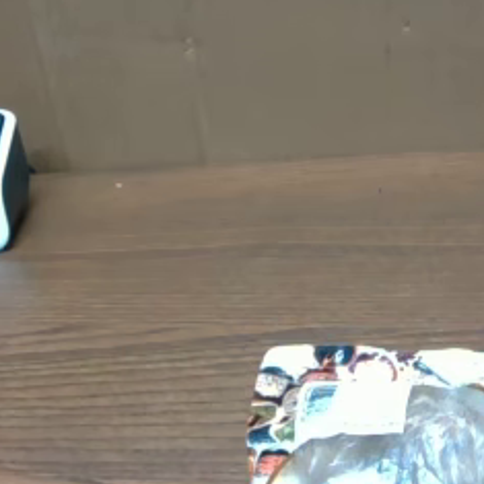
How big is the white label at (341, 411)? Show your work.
True size ~ 4.5 cm
Edges: (297, 411), (404, 411)
Size in pixels = 404 - 297 = 107 px
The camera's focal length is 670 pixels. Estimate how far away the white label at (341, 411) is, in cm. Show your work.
Depth = focal length * true size / size in pixels = 670 * 4.5 / 107 = 28.2 cm
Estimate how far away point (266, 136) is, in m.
0.64
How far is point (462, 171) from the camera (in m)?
0.56
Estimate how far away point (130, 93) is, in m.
0.65
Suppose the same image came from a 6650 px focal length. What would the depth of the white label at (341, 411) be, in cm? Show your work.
Depth = focal length * true size / size in pixels = 6650 * 4.5 / 107 = 279.7 cm
